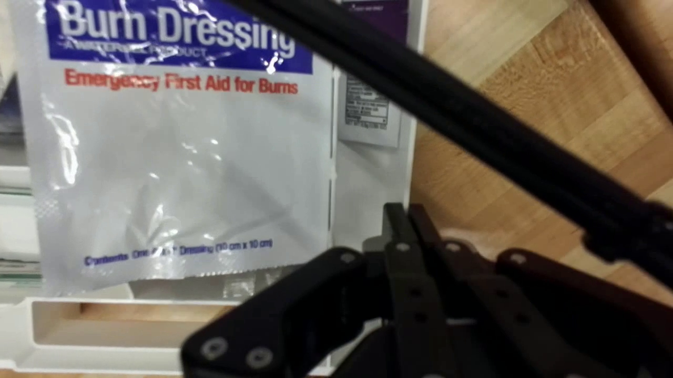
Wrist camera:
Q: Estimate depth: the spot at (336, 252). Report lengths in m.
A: 0.12m
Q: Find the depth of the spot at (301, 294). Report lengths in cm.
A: 10cm
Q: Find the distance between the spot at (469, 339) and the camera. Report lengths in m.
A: 0.09m
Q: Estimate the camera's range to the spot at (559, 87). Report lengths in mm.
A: 189mm
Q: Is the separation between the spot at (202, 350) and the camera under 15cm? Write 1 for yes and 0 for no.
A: 1
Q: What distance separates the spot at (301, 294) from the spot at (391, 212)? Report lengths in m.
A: 0.07m
